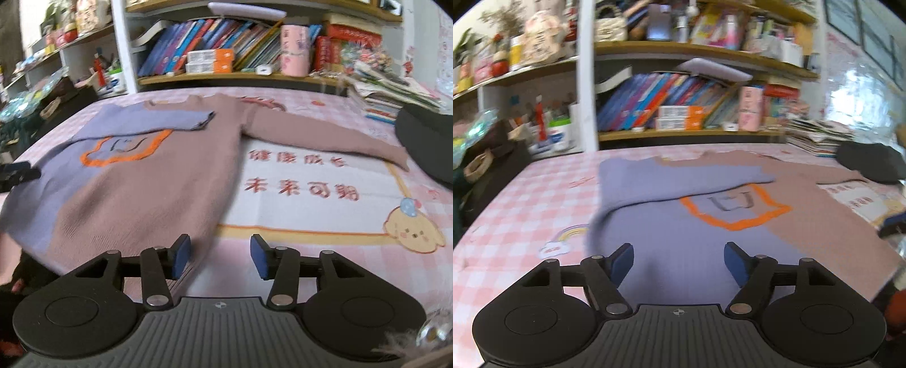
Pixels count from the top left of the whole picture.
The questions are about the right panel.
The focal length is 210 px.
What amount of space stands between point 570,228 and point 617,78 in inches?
19.74

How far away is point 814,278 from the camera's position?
7.2cm

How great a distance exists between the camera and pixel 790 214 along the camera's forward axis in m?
0.264

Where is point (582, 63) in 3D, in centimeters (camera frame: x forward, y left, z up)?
(45.7, 27.3, 36.7)

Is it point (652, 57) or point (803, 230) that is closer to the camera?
point (803, 230)

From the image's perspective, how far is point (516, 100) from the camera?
0.646 meters

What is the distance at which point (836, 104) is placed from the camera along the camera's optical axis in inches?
46.73

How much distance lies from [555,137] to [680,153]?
0.408m

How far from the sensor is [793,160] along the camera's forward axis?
551mm

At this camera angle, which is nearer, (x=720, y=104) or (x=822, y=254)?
(x=822, y=254)

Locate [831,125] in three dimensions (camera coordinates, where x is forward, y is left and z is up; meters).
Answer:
(0.661, -0.617, 0.285)

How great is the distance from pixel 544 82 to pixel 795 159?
99.1cm

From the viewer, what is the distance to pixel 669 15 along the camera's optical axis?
498 millimetres

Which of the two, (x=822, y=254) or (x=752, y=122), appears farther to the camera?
(x=752, y=122)

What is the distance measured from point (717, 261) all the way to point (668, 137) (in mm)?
548

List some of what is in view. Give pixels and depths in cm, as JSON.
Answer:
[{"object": "sweater", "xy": [708, 227], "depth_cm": 23.8}]

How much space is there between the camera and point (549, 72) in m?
0.583

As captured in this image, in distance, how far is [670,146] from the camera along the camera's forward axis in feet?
2.046
